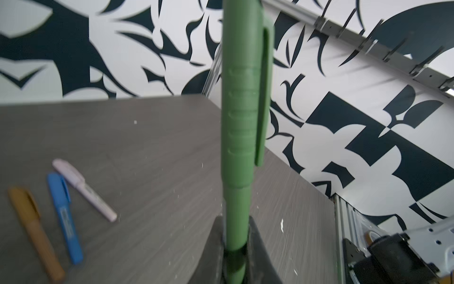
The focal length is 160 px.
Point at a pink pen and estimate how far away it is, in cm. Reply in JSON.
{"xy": [71, 175], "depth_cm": 26.1}
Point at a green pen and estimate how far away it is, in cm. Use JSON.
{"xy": [248, 30], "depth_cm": 4.8}
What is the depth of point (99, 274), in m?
0.20
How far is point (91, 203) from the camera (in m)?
0.25
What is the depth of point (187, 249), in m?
0.27
